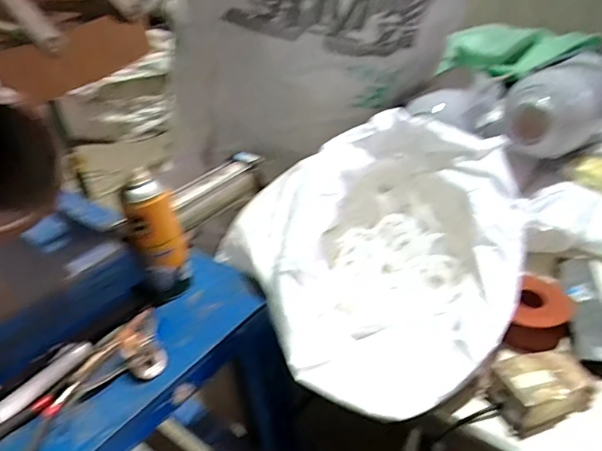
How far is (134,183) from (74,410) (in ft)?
0.859

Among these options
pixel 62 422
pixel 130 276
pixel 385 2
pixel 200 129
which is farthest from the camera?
pixel 200 129

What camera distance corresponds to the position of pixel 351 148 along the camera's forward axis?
677 mm

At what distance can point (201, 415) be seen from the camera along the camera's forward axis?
1.057 m

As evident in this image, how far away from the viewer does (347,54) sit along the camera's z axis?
885 millimetres

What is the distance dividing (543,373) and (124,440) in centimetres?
46.0

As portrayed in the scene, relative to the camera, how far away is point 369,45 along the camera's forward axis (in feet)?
2.841

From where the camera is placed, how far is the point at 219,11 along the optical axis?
2.807 feet

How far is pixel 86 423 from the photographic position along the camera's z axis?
50.6 centimetres

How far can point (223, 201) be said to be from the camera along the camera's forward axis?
0.803 metres

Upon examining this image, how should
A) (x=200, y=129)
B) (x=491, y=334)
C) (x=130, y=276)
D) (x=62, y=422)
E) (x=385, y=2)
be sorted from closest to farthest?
(x=62, y=422) < (x=491, y=334) < (x=130, y=276) < (x=385, y=2) < (x=200, y=129)

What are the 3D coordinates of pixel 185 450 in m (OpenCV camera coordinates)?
(-0.282, 0.548, 1.174)

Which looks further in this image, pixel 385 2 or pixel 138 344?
pixel 385 2

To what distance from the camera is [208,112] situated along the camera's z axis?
101.9cm

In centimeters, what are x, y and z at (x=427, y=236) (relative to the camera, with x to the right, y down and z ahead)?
(19.0, 1.7, 72.2)

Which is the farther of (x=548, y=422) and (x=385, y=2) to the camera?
(x=385, y=2)

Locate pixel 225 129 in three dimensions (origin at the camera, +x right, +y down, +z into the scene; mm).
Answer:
(-159, -202, 1013)

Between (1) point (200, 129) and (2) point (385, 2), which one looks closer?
(2) point (385, 2)

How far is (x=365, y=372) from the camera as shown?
56.4 centimetres

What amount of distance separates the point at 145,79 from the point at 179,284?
7.373 feet

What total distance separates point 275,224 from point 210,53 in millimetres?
456

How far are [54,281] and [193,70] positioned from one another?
0.569 metres

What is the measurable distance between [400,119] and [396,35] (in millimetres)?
246
